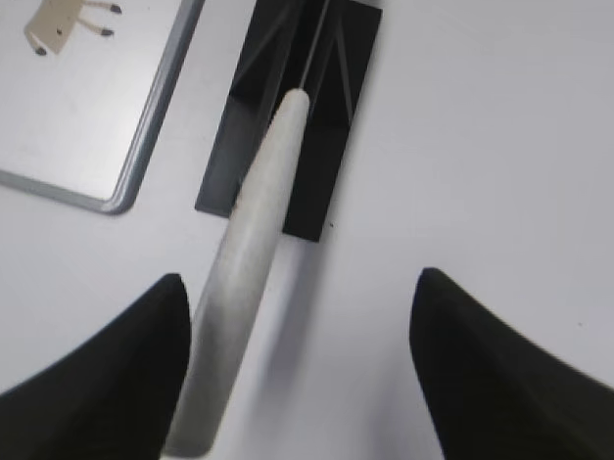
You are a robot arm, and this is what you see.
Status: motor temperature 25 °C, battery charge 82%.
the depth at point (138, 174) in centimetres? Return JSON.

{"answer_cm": 28.7}

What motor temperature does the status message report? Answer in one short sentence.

The motor temperature is 25 °C.

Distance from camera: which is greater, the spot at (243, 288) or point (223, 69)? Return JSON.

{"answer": "point (223, 69)"}

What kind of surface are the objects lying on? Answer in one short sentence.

They are lying on a plain, pale surface.

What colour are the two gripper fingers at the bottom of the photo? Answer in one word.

Black

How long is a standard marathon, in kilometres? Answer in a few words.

About 42.2 kilometres

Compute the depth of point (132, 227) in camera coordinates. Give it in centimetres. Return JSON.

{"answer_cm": 28.9}

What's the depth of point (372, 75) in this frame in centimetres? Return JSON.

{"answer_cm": 30.6}

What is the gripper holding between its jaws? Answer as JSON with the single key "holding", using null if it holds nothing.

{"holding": null}

